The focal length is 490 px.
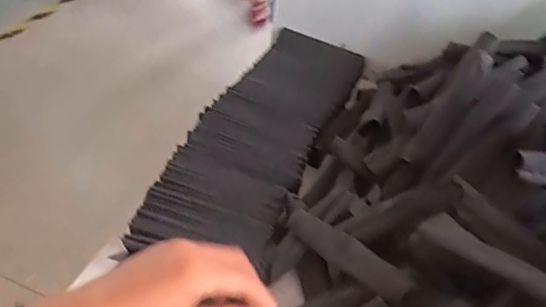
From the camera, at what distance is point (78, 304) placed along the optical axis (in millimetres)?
310

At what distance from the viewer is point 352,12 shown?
0.796 m

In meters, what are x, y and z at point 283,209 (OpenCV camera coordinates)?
(0.013, 0.067, 0.588)

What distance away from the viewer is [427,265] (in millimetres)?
493

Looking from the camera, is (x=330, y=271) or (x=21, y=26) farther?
(x=21, y=26)

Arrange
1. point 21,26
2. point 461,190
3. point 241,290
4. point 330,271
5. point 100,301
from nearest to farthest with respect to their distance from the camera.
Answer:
point 100,301, point 241,290, point 461,190, point 330,271, point 21,26

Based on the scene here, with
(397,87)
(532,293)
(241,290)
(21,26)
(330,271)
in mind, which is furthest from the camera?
(21,26)

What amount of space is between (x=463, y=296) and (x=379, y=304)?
0.082 meters

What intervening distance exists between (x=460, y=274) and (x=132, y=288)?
1.044ft

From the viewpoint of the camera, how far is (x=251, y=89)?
73.4 centimetres

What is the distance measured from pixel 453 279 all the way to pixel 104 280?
1.081ft

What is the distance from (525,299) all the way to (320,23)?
54.0cm

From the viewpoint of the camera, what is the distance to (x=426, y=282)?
0.492m

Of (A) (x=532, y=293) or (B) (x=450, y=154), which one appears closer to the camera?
(A) (x=532, y=293)

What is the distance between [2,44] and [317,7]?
1.779 meters

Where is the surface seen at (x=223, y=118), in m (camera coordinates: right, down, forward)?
(-0.069, -0.049, 0.678)

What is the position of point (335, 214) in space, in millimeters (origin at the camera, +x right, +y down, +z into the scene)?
(73, 71, 567)

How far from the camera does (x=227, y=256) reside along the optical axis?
350mm

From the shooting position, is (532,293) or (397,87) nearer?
(532,293)

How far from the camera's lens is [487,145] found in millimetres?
531

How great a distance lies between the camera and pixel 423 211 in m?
0.523

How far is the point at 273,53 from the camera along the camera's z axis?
0.779m

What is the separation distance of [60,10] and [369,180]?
207.1 cm
